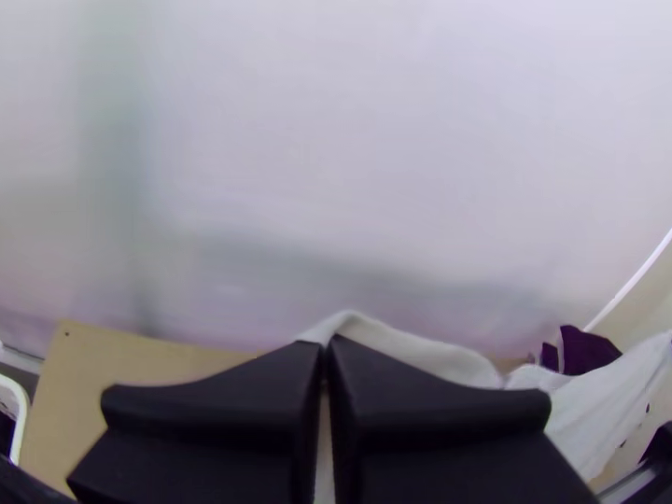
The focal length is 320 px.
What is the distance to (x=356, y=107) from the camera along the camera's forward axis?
338 millimetres

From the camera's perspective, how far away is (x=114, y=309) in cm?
48.7

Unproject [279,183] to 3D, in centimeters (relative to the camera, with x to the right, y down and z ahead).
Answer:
(-7.1, -8.7, 39.6)

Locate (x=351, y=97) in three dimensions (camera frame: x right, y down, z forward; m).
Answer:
(0.018, -0.172, 0.329)

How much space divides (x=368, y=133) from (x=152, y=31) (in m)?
0.272

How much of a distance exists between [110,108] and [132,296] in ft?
1.096

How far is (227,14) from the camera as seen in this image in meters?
0.238

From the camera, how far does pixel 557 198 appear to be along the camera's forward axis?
18.31 inches

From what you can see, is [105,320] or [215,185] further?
[105,320]

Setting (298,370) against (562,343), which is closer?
(298,370)

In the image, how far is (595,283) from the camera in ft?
2.309

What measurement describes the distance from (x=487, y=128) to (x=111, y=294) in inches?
25.48

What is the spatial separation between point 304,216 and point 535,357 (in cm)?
67.0

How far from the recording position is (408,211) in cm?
45.5

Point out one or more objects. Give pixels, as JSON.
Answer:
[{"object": "pale shirt", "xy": [422, 349]}]

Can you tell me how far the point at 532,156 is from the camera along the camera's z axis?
0.403m

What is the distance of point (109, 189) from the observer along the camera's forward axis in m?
0.339

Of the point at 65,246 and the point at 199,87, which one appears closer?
the point at 199,87
